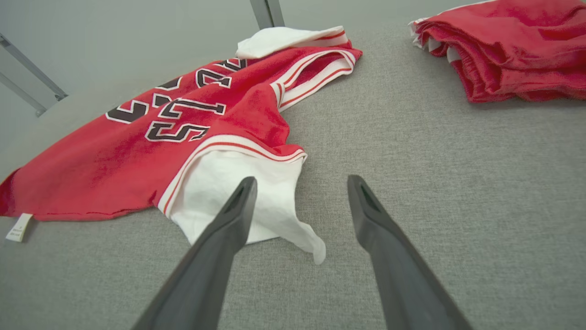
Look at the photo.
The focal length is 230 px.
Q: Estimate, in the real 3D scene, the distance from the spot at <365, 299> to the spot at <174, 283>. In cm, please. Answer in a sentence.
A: The direct distance between the spot at <365, 299> and the spot at <174, 283> works out to 12.2 centimeters.
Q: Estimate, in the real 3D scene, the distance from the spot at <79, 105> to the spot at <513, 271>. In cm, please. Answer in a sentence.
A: The direct distance between the spot at <79, 105> and the spot at <513, 271> works out to 64.4 centimeters.
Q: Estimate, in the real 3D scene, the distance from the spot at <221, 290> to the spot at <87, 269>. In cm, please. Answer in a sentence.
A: The direct distance between the spot at <221, 290> and the spot at <87, 269> works out to 21.9 centimeters.
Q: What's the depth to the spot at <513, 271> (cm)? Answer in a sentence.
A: Measured from the camera, the spot at <513, 271> is 12.6 centimeters away.
